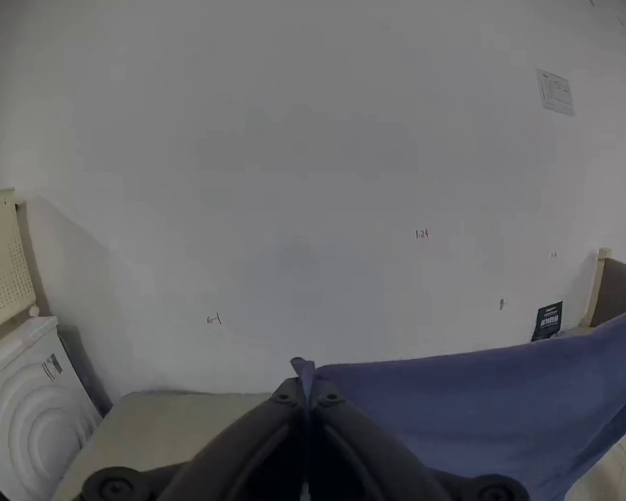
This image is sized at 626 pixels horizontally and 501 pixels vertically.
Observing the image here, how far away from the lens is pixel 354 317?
0.794 meters

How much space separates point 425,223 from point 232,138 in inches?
22.92

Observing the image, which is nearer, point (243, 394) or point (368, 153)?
point (368, 153)

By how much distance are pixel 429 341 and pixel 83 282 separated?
4.018 ft

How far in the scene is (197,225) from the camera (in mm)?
715

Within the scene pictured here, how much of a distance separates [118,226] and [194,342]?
0.441m

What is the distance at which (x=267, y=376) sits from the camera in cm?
82.9

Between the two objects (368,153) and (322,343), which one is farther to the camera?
(322,343)

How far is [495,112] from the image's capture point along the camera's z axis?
0.675 metres

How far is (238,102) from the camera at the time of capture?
64.7 centimetres

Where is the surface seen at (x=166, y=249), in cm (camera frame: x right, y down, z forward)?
(-42.9, -0.8, 72.7)

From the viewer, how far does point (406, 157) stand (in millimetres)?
700

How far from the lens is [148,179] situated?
678mm

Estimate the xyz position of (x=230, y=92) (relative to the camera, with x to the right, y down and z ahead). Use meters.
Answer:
(-0.219, -0.425, 0.638)

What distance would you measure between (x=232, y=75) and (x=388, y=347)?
93.4 cm

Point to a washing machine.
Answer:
(12, 416)

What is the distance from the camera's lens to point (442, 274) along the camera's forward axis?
781 mm
